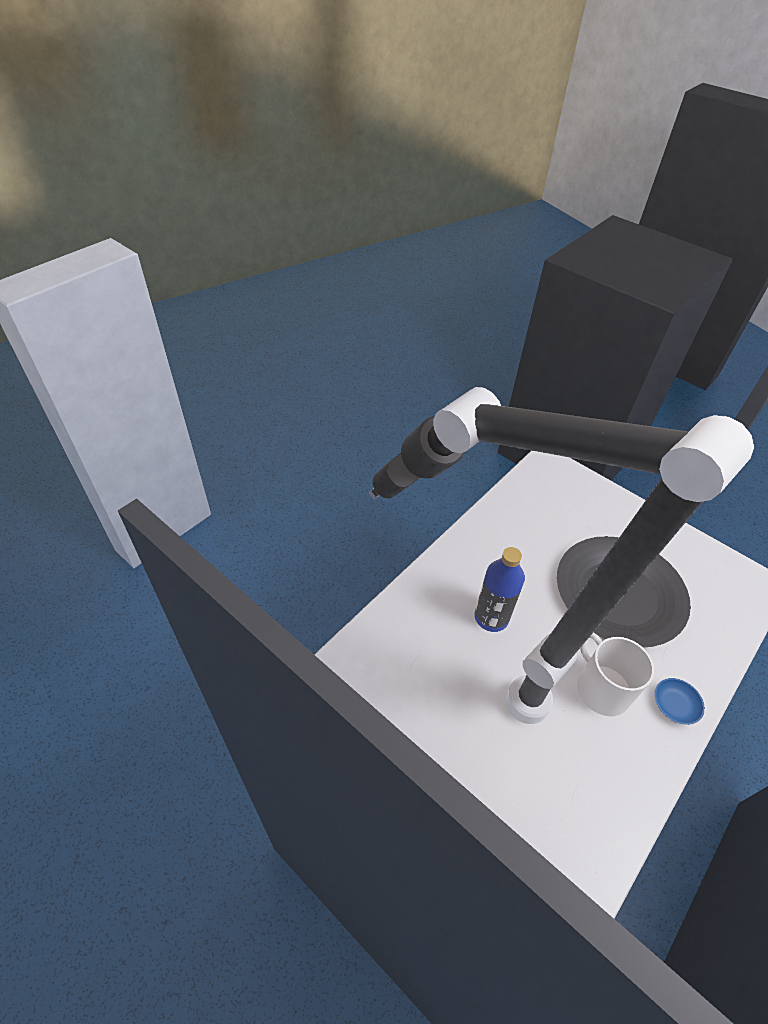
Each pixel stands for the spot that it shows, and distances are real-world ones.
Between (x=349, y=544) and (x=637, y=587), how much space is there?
1.23 metres

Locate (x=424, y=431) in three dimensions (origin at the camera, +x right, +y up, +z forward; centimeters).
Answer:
(5.0, 9.9, 75.6)

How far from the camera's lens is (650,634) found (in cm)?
108.9

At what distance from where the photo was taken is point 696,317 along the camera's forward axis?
6.623 ft

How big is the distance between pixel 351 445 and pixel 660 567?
5.211 feet

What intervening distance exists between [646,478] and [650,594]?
1.50 metres

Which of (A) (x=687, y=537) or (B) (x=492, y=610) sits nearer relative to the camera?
(B) (x=492, y=610)

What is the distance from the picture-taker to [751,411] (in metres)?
2.06

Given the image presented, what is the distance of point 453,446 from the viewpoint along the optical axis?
0.69m

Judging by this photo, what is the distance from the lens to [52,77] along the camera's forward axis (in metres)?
2.38

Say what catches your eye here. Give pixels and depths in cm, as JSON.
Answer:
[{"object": "bottle", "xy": [500, 591], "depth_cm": 99.7}]

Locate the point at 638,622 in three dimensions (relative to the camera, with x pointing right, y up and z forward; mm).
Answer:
(462, -201, 1114)

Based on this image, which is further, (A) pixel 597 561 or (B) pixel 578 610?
(A) pixel 597 561

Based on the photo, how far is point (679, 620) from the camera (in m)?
1.10

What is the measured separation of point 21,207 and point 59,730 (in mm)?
2192

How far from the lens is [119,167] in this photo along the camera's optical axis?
271.1 cm

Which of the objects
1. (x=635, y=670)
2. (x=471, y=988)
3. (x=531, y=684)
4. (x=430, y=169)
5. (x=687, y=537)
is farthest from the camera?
(x=430, y=169)

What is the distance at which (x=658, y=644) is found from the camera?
1.07 m
